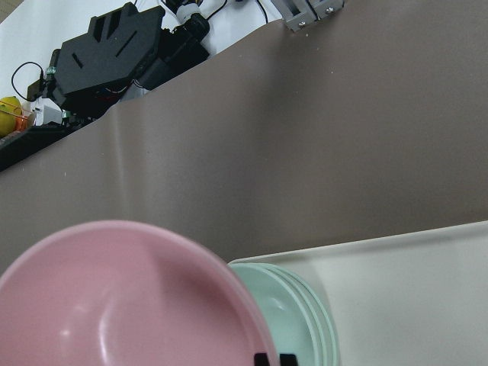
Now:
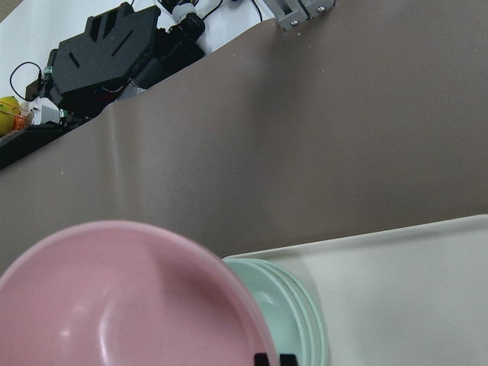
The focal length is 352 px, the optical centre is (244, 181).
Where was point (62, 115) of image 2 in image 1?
[64, 116]
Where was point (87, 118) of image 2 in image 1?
[89, 119]
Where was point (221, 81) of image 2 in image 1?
[227, 82]
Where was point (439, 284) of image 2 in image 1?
[452, 289]
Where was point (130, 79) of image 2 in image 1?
[133, 80]
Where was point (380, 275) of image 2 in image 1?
[390, 280]
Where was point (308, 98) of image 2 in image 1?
[316, 100]
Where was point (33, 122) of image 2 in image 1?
[35, 122]
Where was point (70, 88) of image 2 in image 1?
[73, 88]
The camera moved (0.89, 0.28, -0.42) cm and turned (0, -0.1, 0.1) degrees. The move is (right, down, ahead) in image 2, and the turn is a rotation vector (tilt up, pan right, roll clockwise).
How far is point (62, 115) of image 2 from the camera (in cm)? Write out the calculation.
Match in image 1: (64, 116)
Lens distortion: small
Corrected for the turn = (64, 116) rotated by (0, 0.1, -0.1) degrees = (65, 116)
Shift in x = 65 − 62 = 3 px, too small to triangulate
Depth by eye ≈ 80.4 cm
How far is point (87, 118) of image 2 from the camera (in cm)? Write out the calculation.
Match in image 1: (89, 119)
Lens distortion: small
Corrected for the turn = (89, 119) rotated by (0, 0.1, -0.1) degrees = (90, 119)
Shift in x = 90 − 87 = 3 px, too small to triangulate
Depth by eye ≈ 73.6 cm
